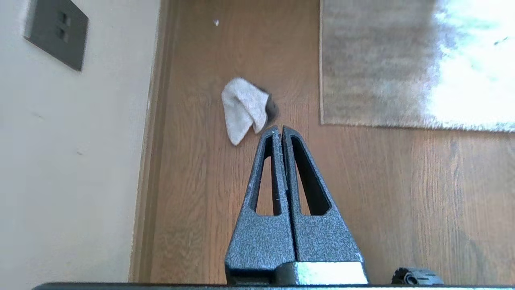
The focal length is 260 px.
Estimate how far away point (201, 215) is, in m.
0.64
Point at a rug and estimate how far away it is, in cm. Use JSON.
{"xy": [417, 55], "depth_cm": 68.9}
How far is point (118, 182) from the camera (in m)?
0.50
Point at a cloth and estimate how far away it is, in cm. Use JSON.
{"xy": [244, 99], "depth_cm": 61.2}
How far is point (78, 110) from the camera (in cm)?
37.4
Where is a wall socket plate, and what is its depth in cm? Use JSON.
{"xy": [56, 25], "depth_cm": 32.2}
